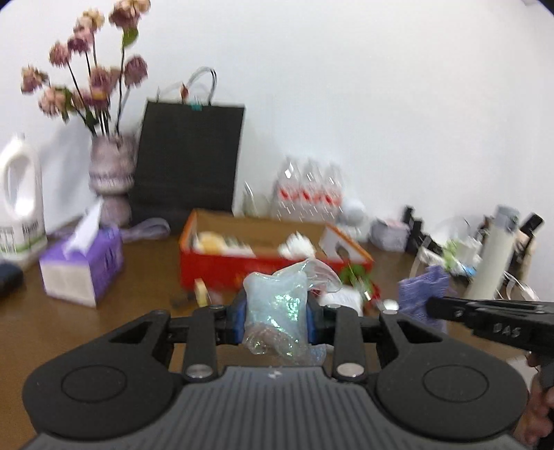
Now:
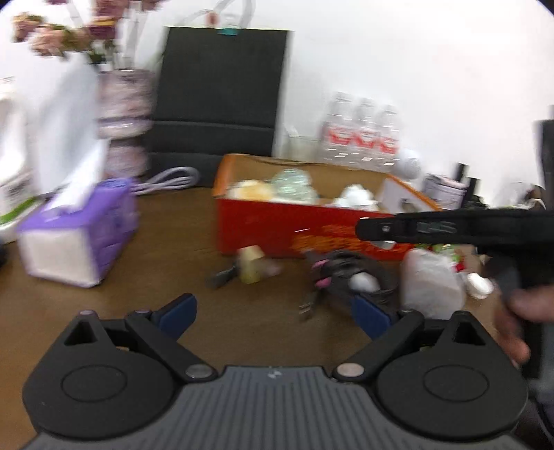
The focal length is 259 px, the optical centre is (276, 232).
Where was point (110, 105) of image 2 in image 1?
[101, 164]
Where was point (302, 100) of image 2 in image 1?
[257, 163]
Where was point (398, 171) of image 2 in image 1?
[342, 219]
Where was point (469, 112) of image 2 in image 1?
[414, 158]
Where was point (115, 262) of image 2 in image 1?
[107, 291]
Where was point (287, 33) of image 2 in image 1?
[244, 110]
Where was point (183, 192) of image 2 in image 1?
[159, 241]
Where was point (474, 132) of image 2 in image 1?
[420, 176]
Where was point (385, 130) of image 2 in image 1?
[329, 186]
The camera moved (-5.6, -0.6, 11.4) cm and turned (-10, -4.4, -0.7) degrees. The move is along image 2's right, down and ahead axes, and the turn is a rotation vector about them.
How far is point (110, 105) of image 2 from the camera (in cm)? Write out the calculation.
In image 1: (101, 164)
Lens distortion: too large to triangulate
Depth by eye ~ 39.3 cm
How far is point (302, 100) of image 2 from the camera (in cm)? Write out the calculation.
In image 1: (257, 163)
Lens distortion: too large to triangulate
Depth by eye ~ 53.9 cm
